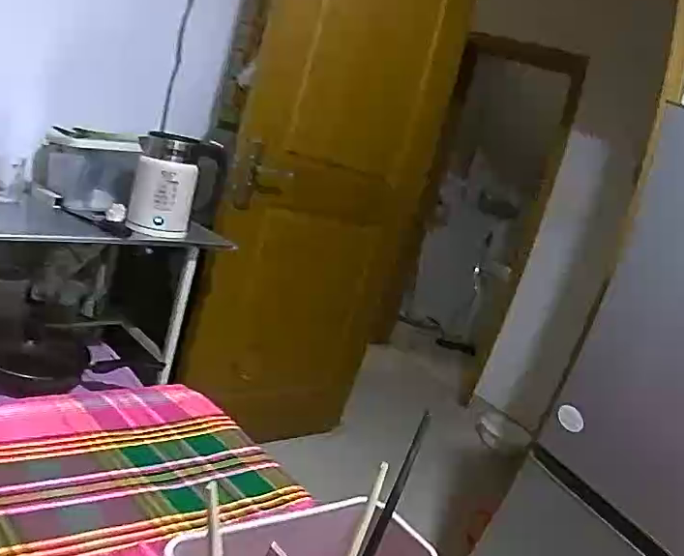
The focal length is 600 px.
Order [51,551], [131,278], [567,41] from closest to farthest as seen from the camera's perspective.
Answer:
1. [51,551]
2. [131,278]
3. [567,41]

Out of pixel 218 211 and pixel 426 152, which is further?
pixel 426 152

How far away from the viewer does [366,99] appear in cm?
177.4

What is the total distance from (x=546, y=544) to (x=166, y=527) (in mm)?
965

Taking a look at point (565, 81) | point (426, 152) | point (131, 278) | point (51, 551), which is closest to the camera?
point (51, 551)

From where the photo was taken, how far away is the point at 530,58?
3094mm

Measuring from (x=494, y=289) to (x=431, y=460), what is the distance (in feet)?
6.478

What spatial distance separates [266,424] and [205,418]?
138.6cm

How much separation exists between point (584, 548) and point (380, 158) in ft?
4.263

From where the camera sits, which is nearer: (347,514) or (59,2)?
(347,514)

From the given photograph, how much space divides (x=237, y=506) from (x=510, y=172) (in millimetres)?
3655

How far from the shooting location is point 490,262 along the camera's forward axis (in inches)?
164.54

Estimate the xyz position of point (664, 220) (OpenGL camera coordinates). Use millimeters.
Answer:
(626, 150, -1030)

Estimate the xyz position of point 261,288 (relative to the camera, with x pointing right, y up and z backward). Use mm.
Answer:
(-233, -32, -1729)

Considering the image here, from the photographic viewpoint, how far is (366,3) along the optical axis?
1642 millimetres

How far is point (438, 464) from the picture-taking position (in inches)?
94.17

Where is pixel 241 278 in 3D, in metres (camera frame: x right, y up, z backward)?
(-0.281, -0.003, -1.662)

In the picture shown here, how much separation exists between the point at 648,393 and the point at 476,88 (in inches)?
117.74

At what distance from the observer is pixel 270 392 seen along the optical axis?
6.356 feet

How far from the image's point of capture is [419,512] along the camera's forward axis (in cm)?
197.6

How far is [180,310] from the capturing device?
144.3cm

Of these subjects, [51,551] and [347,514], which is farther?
[51,551]

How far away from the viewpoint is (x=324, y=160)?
68.57 inches
